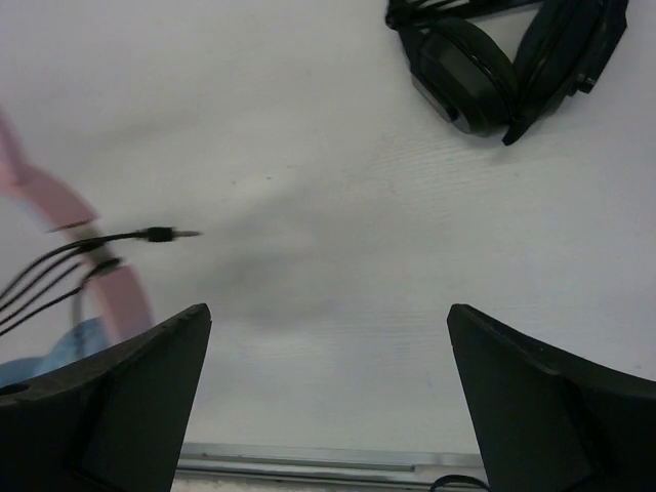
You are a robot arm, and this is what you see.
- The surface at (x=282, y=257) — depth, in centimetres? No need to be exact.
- about 39 cm
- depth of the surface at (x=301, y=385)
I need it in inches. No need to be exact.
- about 15 in
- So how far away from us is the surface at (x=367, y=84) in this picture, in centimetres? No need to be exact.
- about 35 cm
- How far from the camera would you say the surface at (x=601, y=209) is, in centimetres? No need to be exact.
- about 31 cm
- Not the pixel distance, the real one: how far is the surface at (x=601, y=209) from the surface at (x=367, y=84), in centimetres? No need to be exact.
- about 21 cm
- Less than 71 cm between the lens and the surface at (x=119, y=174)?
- yes
